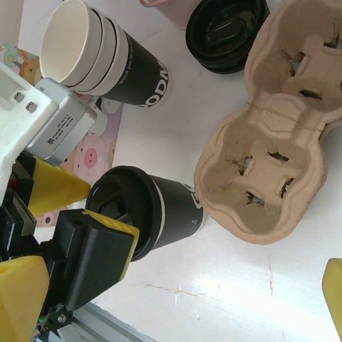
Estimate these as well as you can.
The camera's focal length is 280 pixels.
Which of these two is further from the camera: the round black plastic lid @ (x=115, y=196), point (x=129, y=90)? point (x=129, y=90)
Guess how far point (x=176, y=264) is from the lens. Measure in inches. 13.7
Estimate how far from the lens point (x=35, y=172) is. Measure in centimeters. 23.1
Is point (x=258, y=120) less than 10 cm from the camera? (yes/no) No
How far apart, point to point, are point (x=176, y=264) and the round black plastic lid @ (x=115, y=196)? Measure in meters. 0.151
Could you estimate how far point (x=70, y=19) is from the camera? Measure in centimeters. 29.3
